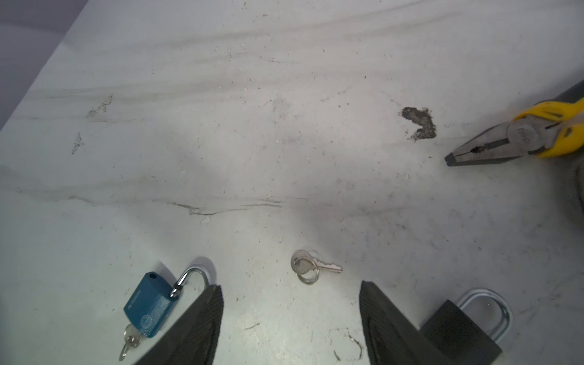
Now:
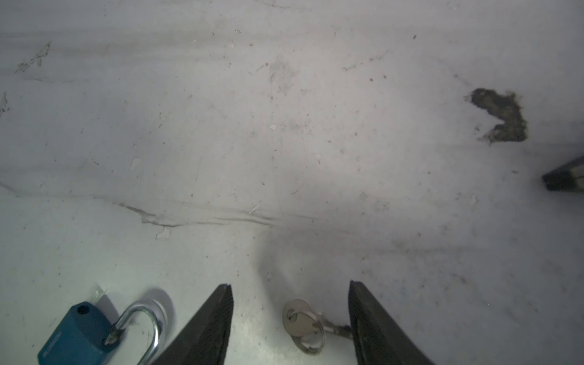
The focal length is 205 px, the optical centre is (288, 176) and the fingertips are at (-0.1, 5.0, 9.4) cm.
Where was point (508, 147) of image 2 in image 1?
[425, 142]
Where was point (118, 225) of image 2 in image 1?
[172, 218]
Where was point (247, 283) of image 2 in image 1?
[266, 246]
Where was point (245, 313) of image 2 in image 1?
[265, 265]
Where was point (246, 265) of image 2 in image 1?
[264, 234]
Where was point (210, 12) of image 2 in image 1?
[229, 67]
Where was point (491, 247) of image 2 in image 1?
[419, 205]
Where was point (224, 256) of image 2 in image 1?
[249, 230]
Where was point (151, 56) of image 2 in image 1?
[188, 99]
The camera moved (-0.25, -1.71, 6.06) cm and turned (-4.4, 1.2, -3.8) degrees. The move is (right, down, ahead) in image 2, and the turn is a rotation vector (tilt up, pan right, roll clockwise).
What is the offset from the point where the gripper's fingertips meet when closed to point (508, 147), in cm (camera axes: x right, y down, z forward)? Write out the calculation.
Match in image 1: (425, 142)
Lens distortion: small
With the camera's turn undone = (425, 142) rotated by (4.4, -1.2, 3.8) degrees = (423, 135)
Disparity in x = 423 - 508 = -85 px
Pixels from centre = 423 - 288 = 135 px
Depth = (focal length * move right - pixels from centre * move ahead) / disparity = (205 * (-0.25) - 135 * 6.06) / (-85) = (-51.25 - 818.1) / (-85) = -869.35 / (-85) = 10.2 cm
Right of the camera = (x - centre x) * depth / focal length = (508 - 288) * 10.2 / 205 = 10.9 cm
Down from the camera = (y - centre y) * depth / focal length = (147 - 176) * 10.2 / 205 = -1.4 cm
From the fingertips = (right, down, depth) - fingertips = (10.9, -1.4, 10.2) - (-0.1, 5.0, 9.4) = (11.0, -6.4, 0.8) cm
Is that point where the fingertips would close? no
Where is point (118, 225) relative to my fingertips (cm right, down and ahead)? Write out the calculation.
Match in image 1: (172, 218)
Lens distortion: small
With the camera's turn undone = (172, 218) rotated by (4.4, -1.2, 3.8) degrees = (166, 194)
Disparity in x = 166 - 118 = 48 px
Pixels from centre = 166 - 288 = -122 px
Depth = (focal length * move right - pixels from centre * move ahead) / disparity = (205 * (-0.25) - (-122) * 6.06) / 48 = (-51.25 - (-739.32)) / 48 = 688.07 / 48 = 14.3 cm
Right of the camera ~ -11.9 cm
Down from the camera ~ 3.2 cm
From the fingertips = (right, down, depth) - fingertips = (-11.9, 3.2, 14.3) - (-0.1, 5.0, 9.4) = (-11.8, -1.8, 4.9) cm
Is that point where the fingertips would close? no
